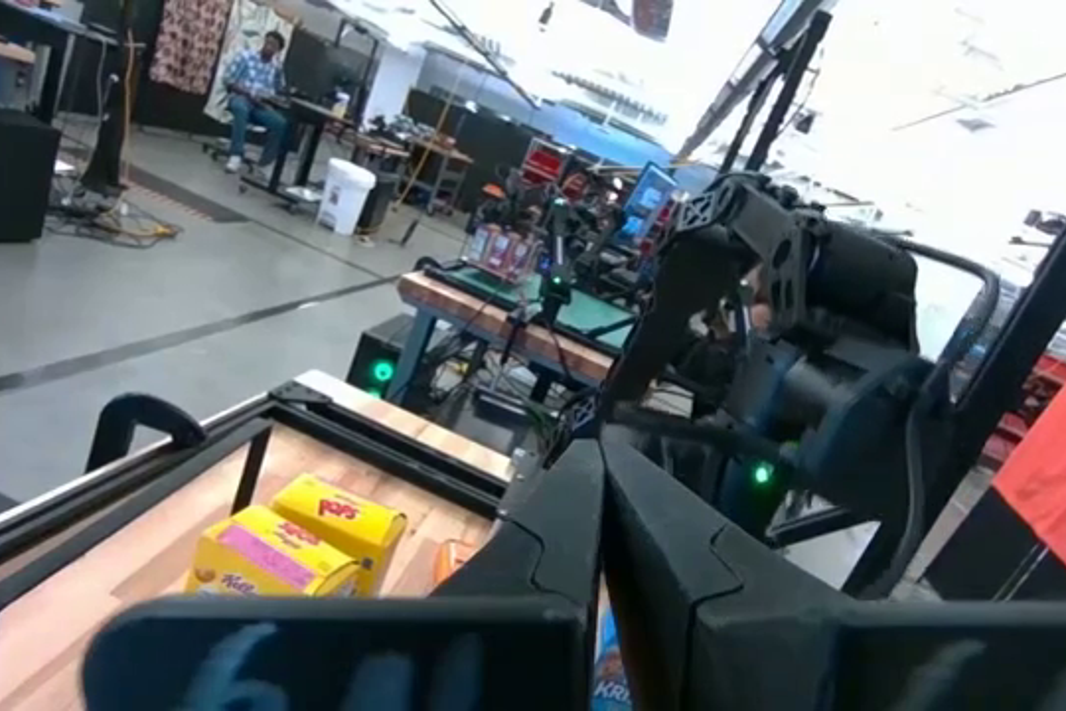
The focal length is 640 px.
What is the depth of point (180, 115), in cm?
539.5
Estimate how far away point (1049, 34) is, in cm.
389.0
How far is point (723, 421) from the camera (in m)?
0.376
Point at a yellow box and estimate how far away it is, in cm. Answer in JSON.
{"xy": [263, 555], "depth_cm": 32.2}
